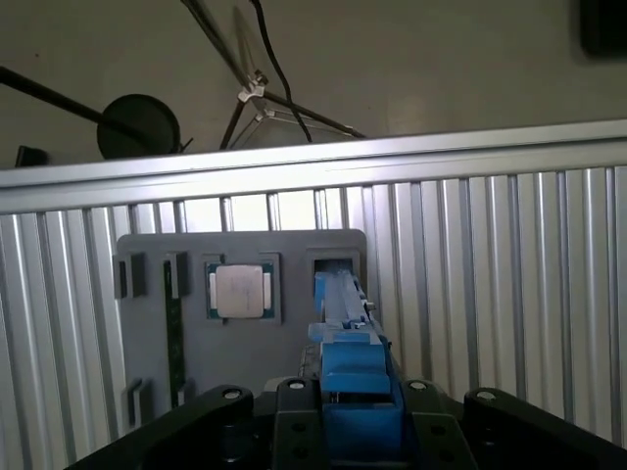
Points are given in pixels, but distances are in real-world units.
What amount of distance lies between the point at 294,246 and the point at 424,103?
922mm

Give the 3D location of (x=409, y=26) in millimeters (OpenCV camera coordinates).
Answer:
(271, -596, 1073)

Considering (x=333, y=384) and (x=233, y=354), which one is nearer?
(x=333, y=384)

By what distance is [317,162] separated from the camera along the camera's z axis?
0.318 m

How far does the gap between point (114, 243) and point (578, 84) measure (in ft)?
4.142

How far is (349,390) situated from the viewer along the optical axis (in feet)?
0.373

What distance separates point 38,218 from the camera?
32.2 cm

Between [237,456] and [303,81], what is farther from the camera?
[303,81]

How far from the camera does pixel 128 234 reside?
0.316 m

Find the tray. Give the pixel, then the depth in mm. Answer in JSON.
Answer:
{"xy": [295, 246], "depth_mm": 313}

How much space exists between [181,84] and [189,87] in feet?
0.078

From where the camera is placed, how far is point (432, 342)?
32.4cm

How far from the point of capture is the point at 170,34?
1079 mm

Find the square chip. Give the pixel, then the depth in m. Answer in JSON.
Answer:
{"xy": [242, 290], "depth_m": 0.303}

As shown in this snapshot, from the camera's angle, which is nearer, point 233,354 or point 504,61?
point 233,354

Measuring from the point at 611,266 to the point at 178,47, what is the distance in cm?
113.5

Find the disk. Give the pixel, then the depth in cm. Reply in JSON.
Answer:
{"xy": [343, 305], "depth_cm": 18.2}

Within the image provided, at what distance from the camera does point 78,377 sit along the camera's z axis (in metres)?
0.327

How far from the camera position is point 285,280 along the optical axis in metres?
0.314

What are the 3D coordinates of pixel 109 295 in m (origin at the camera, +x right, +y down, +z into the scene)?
(-0.171, 0.046, 0.323)
